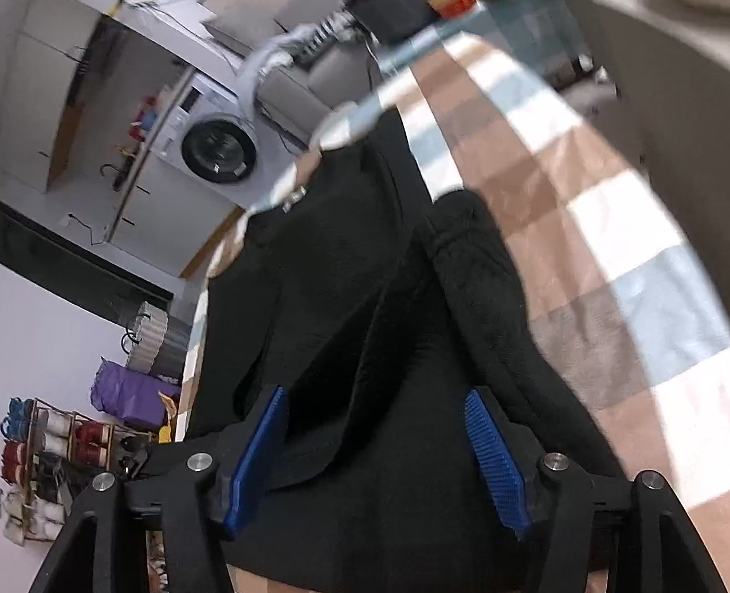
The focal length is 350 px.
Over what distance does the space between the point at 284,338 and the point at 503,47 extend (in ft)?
3.025

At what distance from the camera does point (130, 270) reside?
2724mm

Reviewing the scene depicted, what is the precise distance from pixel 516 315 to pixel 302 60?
1.820 m

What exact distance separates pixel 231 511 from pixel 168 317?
1916 mm

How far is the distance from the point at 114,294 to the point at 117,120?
1.515 m

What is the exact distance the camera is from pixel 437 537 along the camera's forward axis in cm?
16.4

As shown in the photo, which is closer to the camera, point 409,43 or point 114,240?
point 409,43

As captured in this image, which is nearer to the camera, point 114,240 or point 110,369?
point 110,369

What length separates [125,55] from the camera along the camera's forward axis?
165.3 centimetres

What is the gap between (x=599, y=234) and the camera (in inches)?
6.99

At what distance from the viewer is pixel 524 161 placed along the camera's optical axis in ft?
0.798

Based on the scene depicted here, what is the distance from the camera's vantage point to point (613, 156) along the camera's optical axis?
7.36 inches

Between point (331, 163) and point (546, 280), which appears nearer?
point (546, 280)

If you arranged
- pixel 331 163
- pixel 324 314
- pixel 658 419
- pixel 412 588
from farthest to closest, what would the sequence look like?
pixel 331 163
pixel 324 314
pixel 412 588
pixel 658 419

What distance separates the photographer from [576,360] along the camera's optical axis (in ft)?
0.535

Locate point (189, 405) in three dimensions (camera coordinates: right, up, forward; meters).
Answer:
(-0.306, -0.187, 0.538)

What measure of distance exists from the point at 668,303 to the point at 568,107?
0.196 m

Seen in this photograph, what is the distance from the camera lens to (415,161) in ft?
1.106

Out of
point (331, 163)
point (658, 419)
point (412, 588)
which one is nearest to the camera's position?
point (658, 419)

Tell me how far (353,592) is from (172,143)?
94.08 inches

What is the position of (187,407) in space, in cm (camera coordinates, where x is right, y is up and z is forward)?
(-31.7, -19.4, 54.8)

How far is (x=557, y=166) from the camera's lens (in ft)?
0.719

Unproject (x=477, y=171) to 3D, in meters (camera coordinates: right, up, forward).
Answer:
(0.095, 0.107, 0.276)
